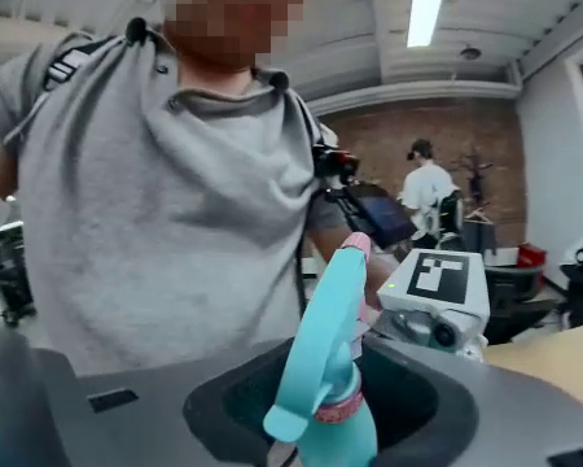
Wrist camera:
depth to the spot at (312, 280) ... 3.07 meters
nearer the camera, the spot at (320, 64) or the spot at (349, 112) ... the spot at (320, 64)
the spot at (486, 179) distance from viewpoint ... 1.79 meters
